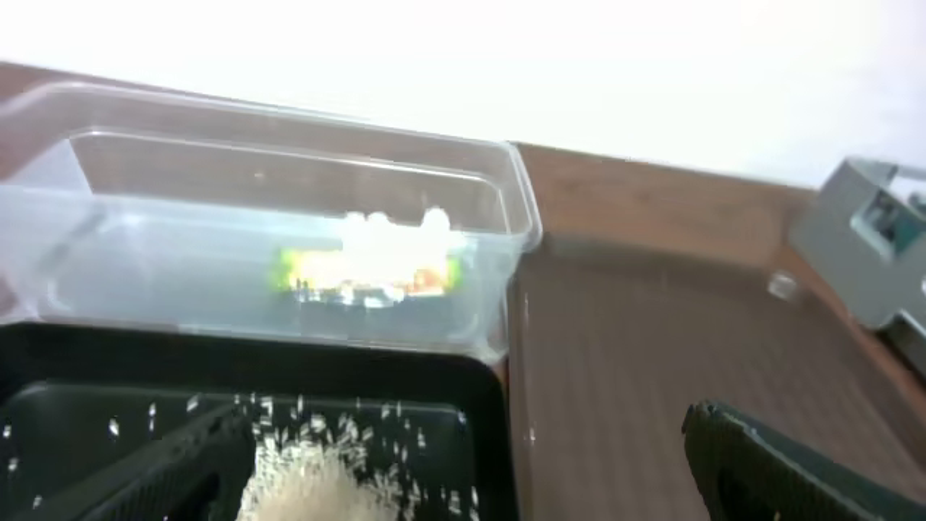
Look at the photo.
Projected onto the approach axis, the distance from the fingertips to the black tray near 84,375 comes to 13cm.
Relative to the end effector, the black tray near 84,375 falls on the left.
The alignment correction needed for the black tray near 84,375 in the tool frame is 21cm to the left and 10cm down.
